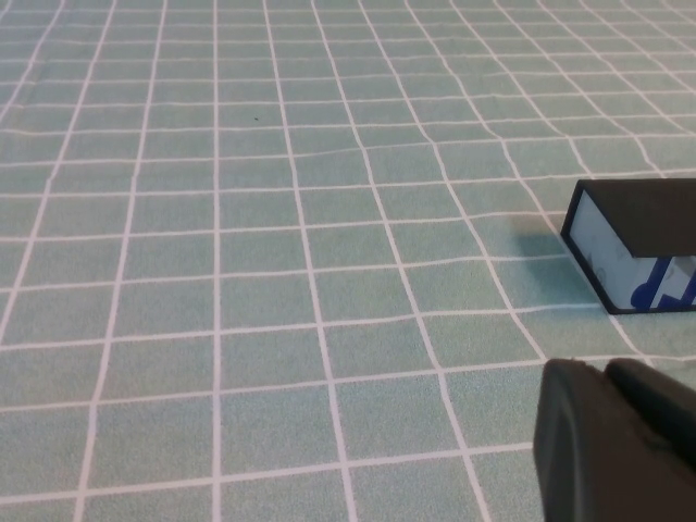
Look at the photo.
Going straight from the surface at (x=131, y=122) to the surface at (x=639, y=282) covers 0.35m.
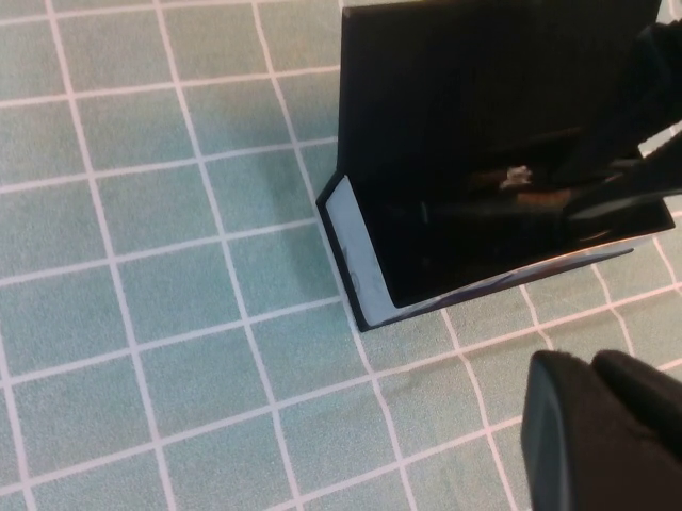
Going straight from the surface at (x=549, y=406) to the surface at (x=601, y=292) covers 0.27m.
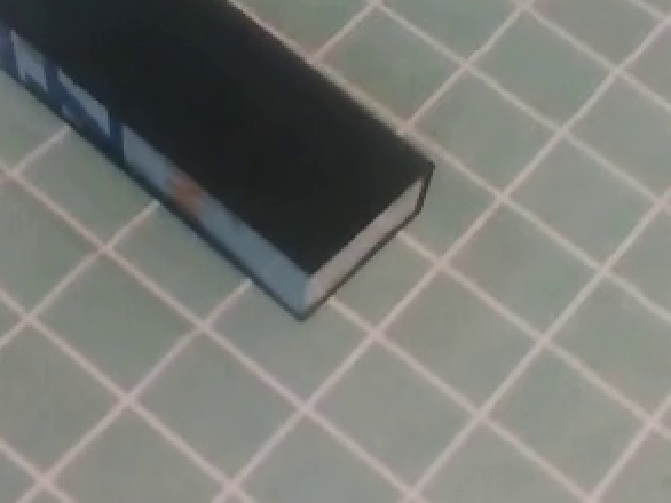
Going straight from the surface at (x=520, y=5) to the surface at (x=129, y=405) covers 0.26m.
